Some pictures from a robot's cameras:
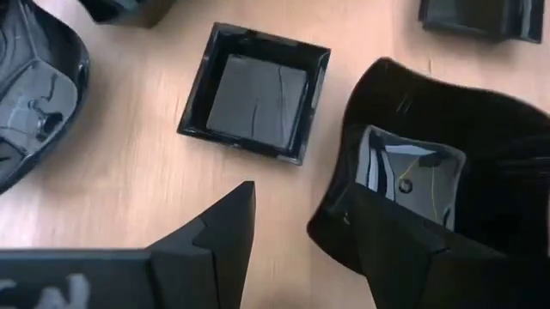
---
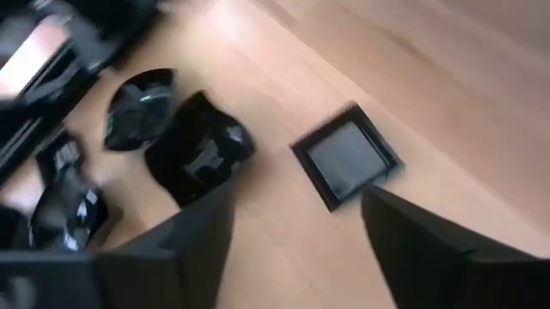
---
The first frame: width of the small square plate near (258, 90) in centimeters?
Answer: 6.3
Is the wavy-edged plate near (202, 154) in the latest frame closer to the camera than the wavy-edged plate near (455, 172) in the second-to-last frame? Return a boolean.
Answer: False
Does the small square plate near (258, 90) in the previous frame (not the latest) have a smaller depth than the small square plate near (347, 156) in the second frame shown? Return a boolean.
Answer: True
